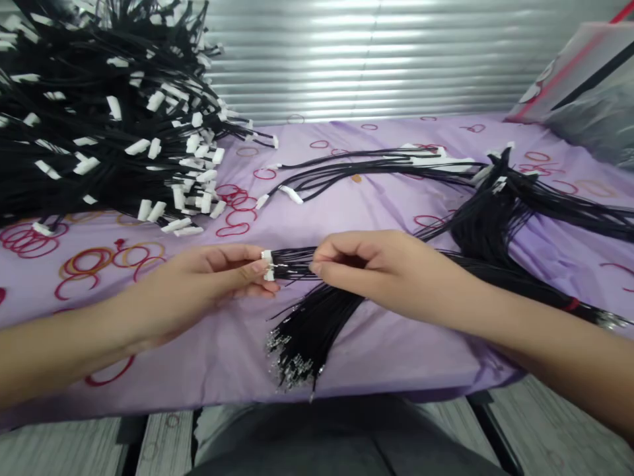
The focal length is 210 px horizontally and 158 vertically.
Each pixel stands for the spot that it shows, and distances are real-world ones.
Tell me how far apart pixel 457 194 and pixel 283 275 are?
29.8cm

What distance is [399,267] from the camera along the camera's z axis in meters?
0.125

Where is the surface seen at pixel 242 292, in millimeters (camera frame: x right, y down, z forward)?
(-67, 65, 178)

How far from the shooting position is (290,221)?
0.865 feet

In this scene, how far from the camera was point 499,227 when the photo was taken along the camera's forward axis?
27.3 cm

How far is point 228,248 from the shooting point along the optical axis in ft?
0.524

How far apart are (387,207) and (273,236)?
162 millimetres

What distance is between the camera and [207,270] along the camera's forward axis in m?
0.141

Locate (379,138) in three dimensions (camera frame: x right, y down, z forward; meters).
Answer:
(0.121, -0.265, 0.435)

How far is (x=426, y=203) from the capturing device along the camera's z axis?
304 millimetres

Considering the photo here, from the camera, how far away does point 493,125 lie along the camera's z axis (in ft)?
1.634

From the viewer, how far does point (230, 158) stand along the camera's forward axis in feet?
1.193

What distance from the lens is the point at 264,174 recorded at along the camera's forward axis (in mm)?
331

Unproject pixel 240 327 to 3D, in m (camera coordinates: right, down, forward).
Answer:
(-0.066, 0.101, 0.170)

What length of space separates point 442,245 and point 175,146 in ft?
1.193

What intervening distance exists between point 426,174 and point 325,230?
0.224 m

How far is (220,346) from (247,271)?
85 millimetres

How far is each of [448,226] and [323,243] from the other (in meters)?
0.186
